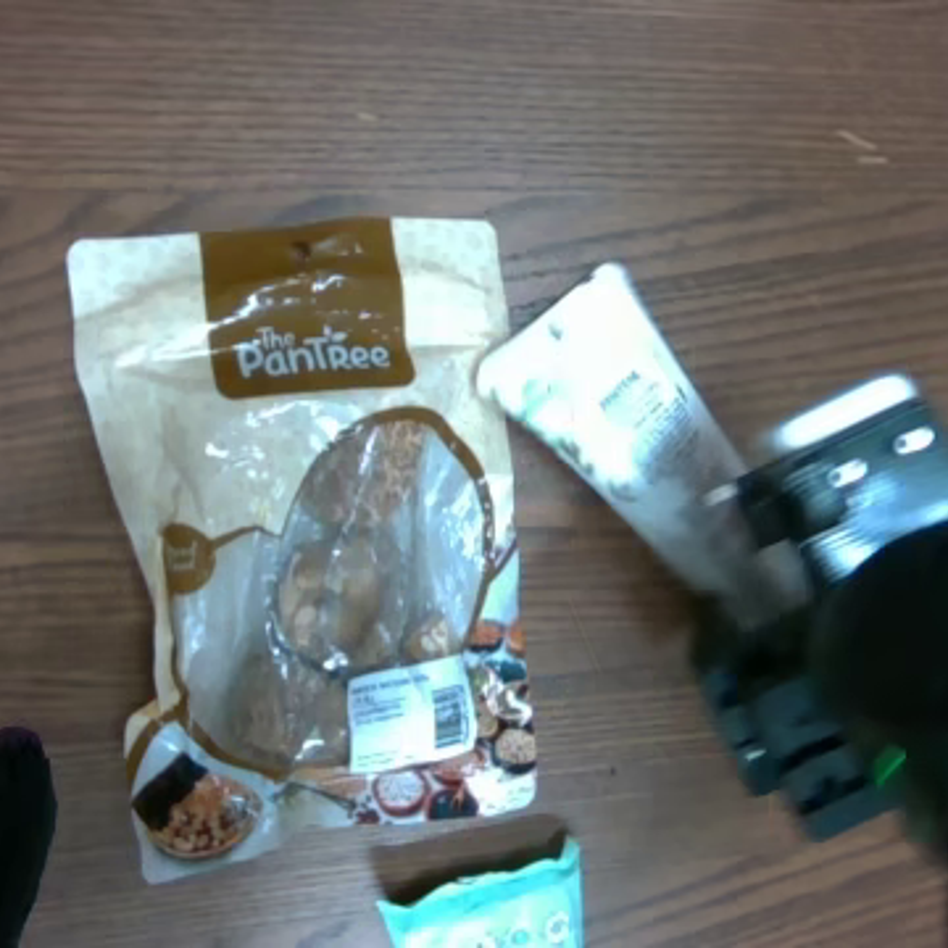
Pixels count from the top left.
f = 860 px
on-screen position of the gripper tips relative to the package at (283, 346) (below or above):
below
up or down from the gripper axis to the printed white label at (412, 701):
down
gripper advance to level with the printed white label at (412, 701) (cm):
17.5
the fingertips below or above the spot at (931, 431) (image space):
below
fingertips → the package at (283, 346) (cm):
22.6
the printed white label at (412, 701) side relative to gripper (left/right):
left
